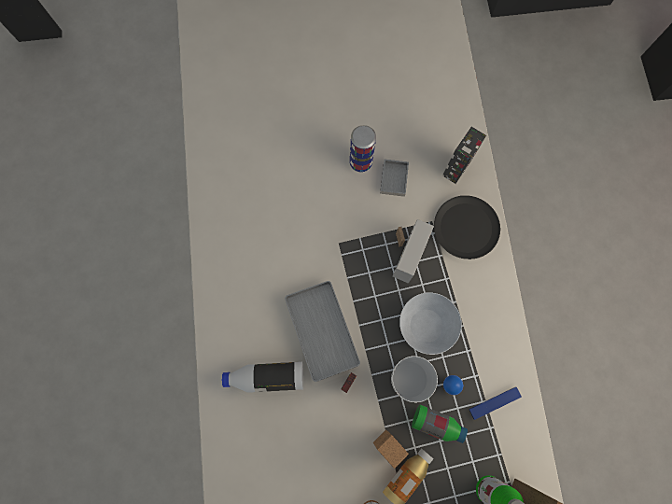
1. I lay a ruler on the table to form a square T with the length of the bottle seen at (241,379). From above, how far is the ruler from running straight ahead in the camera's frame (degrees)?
3
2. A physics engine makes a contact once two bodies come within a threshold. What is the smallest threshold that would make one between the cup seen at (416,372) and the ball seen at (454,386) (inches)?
1.1
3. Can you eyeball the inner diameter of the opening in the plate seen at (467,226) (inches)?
5.7
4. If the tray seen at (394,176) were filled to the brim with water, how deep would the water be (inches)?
0.5
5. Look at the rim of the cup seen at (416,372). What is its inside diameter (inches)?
3.4
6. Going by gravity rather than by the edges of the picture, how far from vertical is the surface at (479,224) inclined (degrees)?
90
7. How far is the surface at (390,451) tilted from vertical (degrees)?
90
